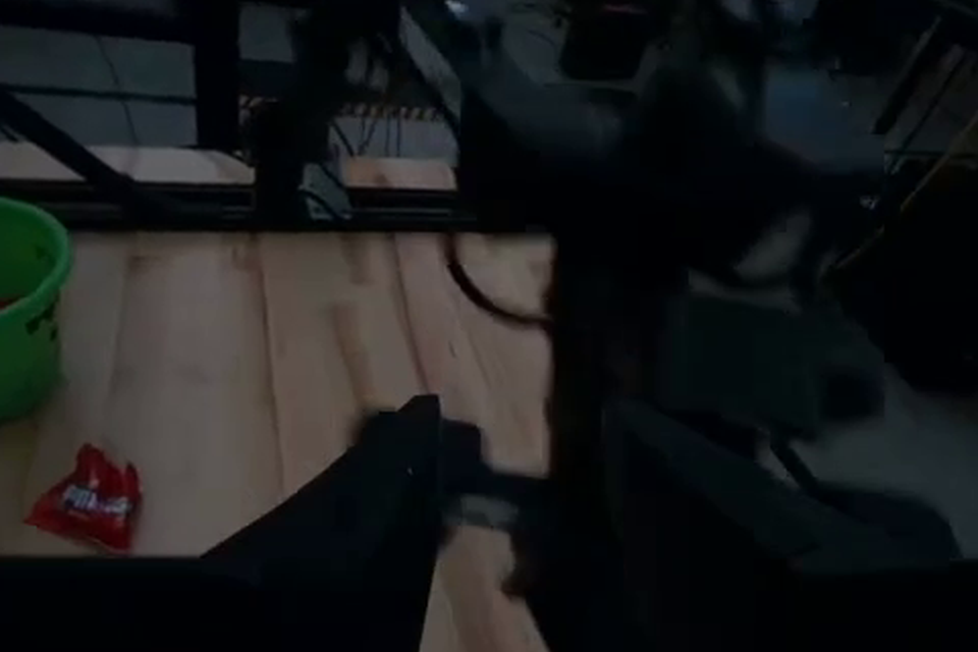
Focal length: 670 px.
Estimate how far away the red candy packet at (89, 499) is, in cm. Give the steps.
Real span ~ 6.2 cm
Edges: (76, 538), (104, 455)
Span in the image = sqrt((104 - 76)**2 + (538 - 455)**2) = 88 px
Depth = focal length * real span / span in the image = 670 * 6.2 / 88 = 47.2 cm
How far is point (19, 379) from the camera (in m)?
0.50
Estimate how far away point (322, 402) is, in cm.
61.1
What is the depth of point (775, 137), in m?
0.19
